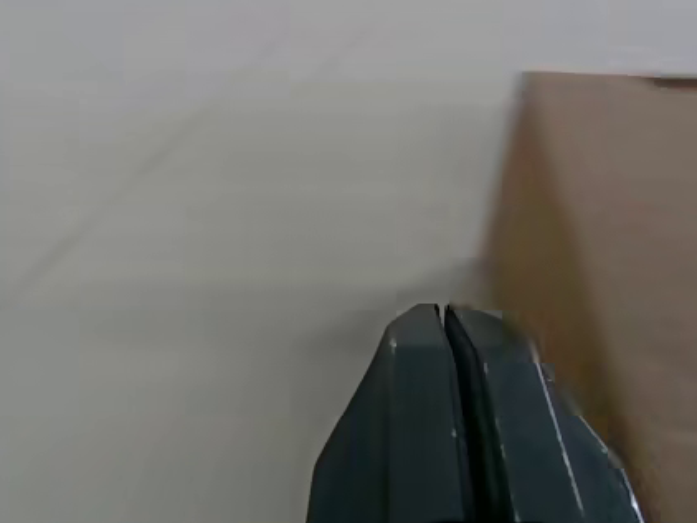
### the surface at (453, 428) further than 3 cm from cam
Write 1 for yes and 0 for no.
1

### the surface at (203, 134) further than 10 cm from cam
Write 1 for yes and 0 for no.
1

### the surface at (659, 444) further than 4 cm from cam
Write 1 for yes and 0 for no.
1

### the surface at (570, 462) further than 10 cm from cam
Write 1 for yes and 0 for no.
0

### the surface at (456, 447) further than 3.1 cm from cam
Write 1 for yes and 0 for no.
1

